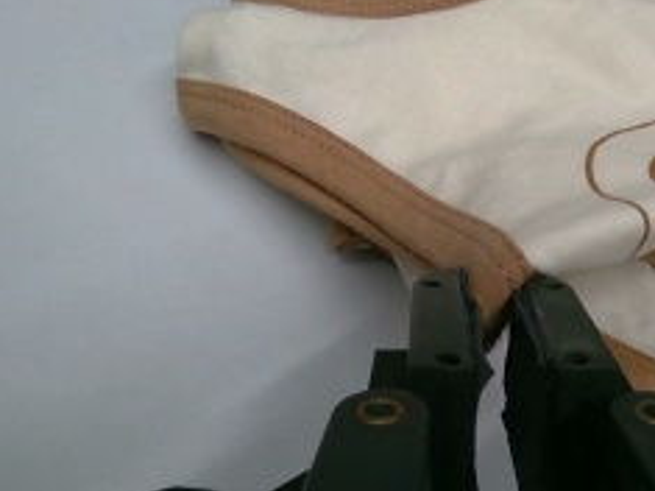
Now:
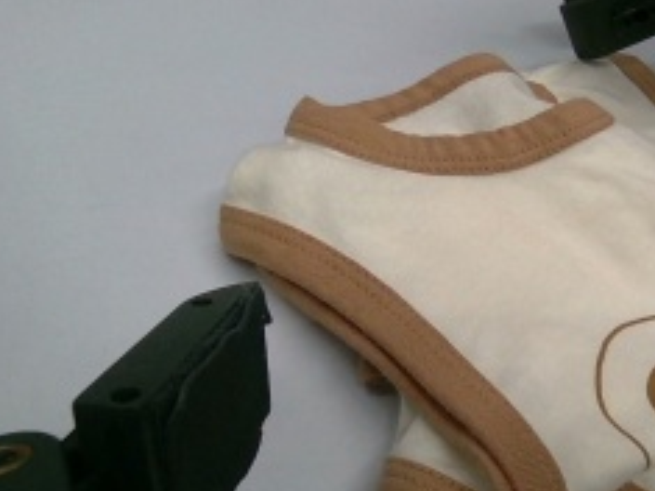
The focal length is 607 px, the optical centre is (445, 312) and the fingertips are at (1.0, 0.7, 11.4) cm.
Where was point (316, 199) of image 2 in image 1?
[268, 59]
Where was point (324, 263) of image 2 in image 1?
[283, 127]
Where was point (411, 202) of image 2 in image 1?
[369, 48]
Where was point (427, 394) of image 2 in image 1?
[397, 241]
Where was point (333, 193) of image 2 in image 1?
[285, 51]
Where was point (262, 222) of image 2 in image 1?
[214, 90]
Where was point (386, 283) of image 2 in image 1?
[347, 142]
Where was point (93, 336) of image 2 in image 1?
[54, 219]
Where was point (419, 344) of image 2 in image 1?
[383, 192]
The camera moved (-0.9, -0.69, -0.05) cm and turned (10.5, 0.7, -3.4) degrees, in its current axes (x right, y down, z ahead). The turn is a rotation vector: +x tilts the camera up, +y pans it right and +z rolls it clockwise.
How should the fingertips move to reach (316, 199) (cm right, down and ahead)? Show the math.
Same point in image 1: (268, 59)
Lens distortion: small
Without the rotation = (268, 59) rotated by (-10.5, -0.7, 3.4) degrees = (282, 171)
Shift in x = 282 - 316 = -34 px
Pixels from centre = 282 - 445 = -163 px
Depth = (focal length * move right - pixels from centre * move ahead) / shift = (607 * (-0.9) - (-163) * (-0.05)) / (-34) = (-546.3 - 8.15) / (-34) = -554.45 / (-34) = 16.3 cm
Right of the camera = (x - centre x) * depth / focal length = (316 - 445) * 16.3 / 607 = -3.5 cm
Down from the camera = (y - centre y) * depth / focal length = (199 - 312) * 16.3 / 607 = -3.0 cm
From the fingertips = (right, down, depth) - fingertips = (-3.5, -3.0, 16.3) - (1.0, 0.7, 11.4) = (-4.5, -3.7, 4.9) cm
Would the fingertips close on that exact spot? no
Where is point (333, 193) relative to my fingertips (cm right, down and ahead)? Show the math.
Same point in image 1: (285, 51)
Lens distortion: small
Without the rotation = (285, 51) rotated by (-10.5, -0.7, 3.4) degrees = (299, 165)
Shift in x = 299 - 333 = -34 px
Pixels from centre = 299 - 445 = -146 px
Depth = (focal length * move right - pixels from centre * move ahead) / shift = (607 * (-0.9) - (-146) * (-0.05)) / (-34) = (-546.3 - 7.3) / (-34) = -553.6 / (-34) = 16.3 cm
Right of the camera = (x - centre x) * depth / focal length = (333 - 445) * 16.3 / 607 = -3.0 cm
Down from the camera = (y - centre y) * depth / focal length = (193 - 312) * 16.3 / 607 = -3.2 cm
From the fingertips = (right, down, depth) - fingertips = (-3.0, -3.2, 16.3) - (1.0, 0.7, 11.4) = (-4.0, -3.9, 4.9) cm
Would the fingertips close on that exact spot? no
